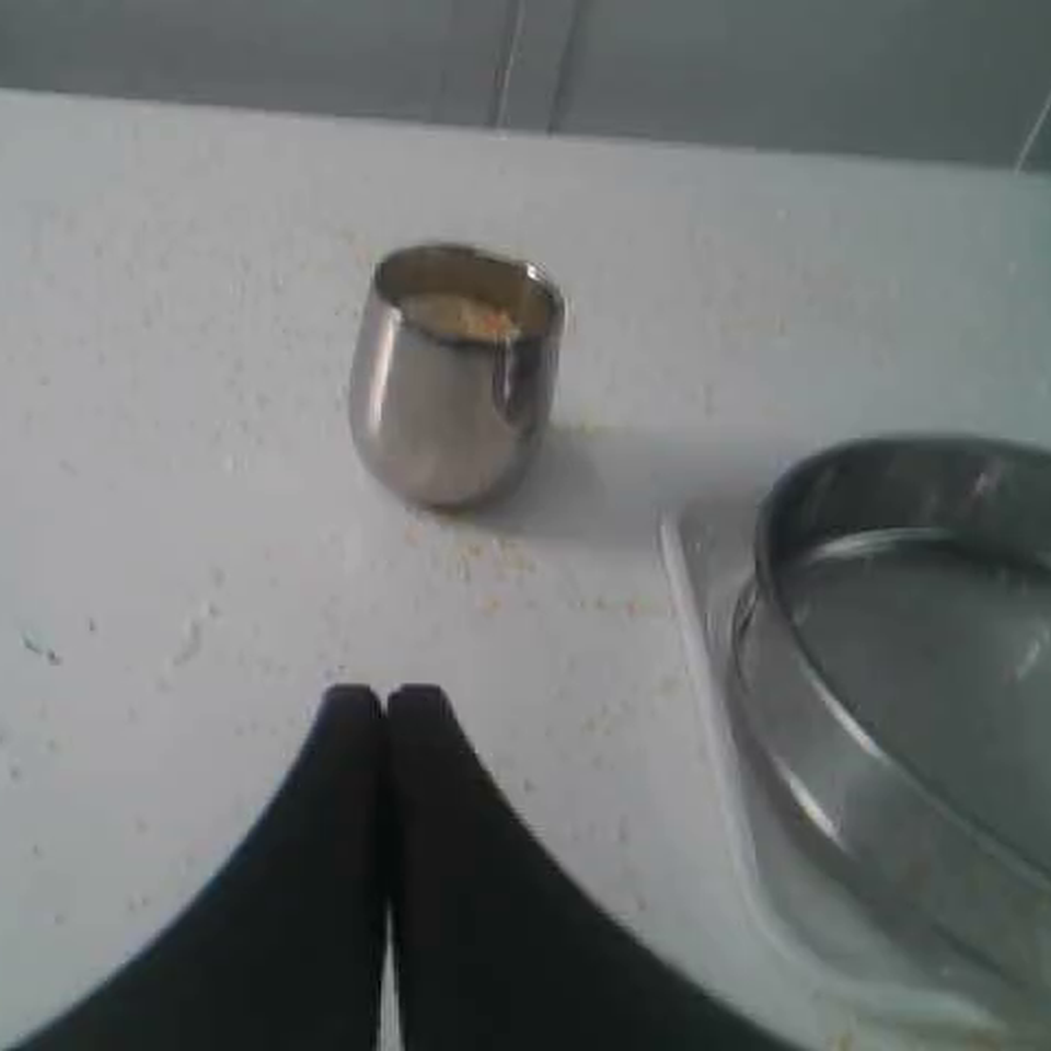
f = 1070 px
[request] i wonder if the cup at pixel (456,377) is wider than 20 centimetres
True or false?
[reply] False
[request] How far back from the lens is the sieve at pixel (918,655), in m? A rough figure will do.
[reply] That's 0.35 metres.
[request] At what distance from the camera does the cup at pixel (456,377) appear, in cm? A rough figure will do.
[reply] About 35 centimetres.
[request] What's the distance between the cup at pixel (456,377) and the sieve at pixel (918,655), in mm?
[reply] Close to 171 millimetres.
